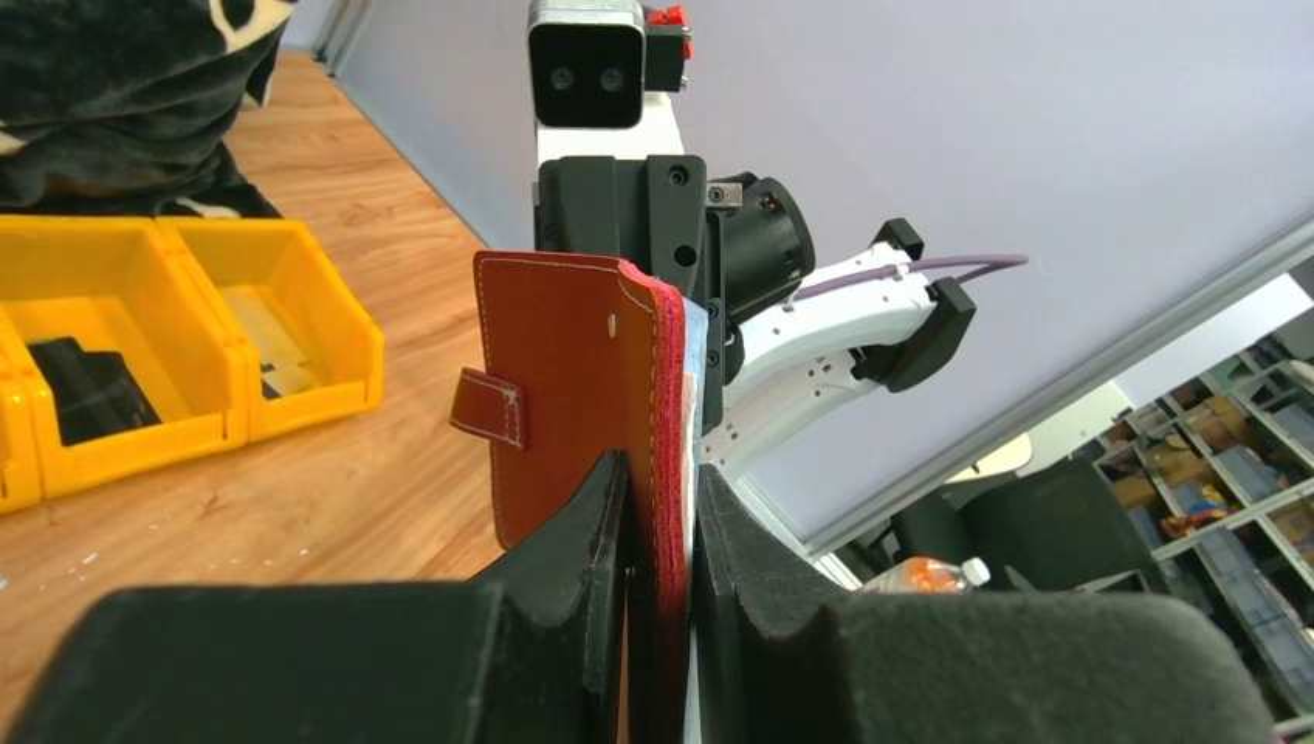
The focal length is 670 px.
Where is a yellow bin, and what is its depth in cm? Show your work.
Pixel: (293, 318)
Endpoints: (244, 220), (330, 419)
Size in pixels = √((330 - 244)² + (419 - 220)²) = 217 px
Physical size ≈ 18.4 cm
Depth = focal length · physical size / size in pixels = 670 · 18.4 / 217 = 56.8 cm
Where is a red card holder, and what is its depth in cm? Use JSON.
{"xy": [572, 396], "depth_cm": 15.8}
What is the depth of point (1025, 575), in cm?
240.9
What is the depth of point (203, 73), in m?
0.501
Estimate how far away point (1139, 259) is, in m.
0.732
